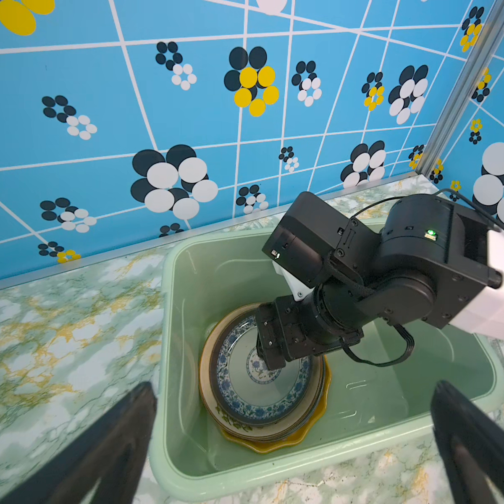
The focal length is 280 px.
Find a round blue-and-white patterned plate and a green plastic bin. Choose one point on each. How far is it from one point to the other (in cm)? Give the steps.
Round blue-and-white patterned plate: pixel (258, 394), depth ~ 40.6 cm
Green plastic bin: pixel (219, 275), depth ~ 41.6 cm
Difference across the image ~ 17.0 cm
Depth difference = 41.6 - 40.6 = 1.0 cm
Total distance = sqrt(difference across the image**2 + depth difference**2) = sqrt(17.0**2 + 1.0**2) = 17.0 cm
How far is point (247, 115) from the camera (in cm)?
55.6
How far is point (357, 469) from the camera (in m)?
0.40
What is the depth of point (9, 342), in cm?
45.0
